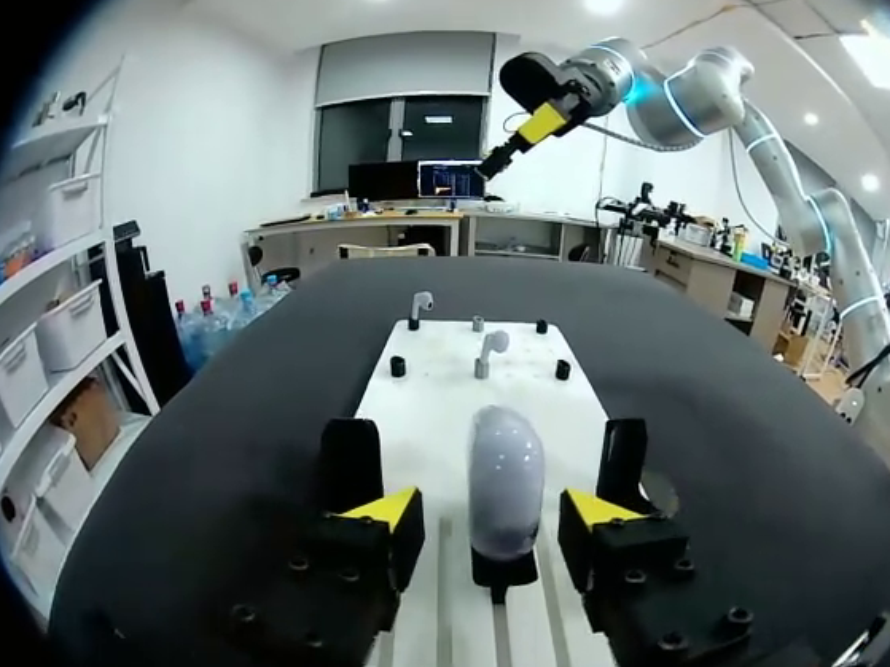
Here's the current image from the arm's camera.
Q: Do you think the pale oval earbud case at pixel (505, 478) is narrow enough for the gripper fingers if they open to 4 cm?
A. No
B. Yes
A: B
Q: What depth direction, closer to the camera or farther from it, takes the pale oval earbud case at pixel (505, 478) to the white board at pixel (445, 408)?
A. closer
B. farther
A: B
